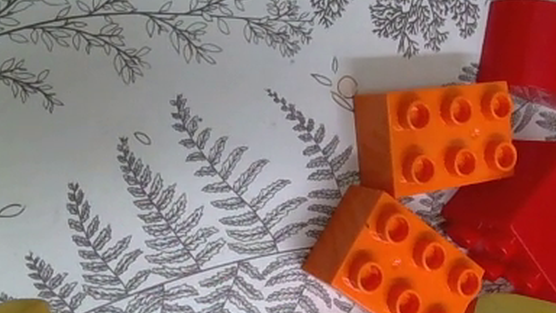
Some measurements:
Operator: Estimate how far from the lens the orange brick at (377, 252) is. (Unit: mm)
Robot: 164 mm
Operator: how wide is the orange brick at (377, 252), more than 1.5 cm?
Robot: Yes
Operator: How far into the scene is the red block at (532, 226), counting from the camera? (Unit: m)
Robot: 0.17 m
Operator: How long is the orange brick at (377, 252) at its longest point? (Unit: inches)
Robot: 2 in
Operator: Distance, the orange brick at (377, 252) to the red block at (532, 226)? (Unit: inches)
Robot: 2 in
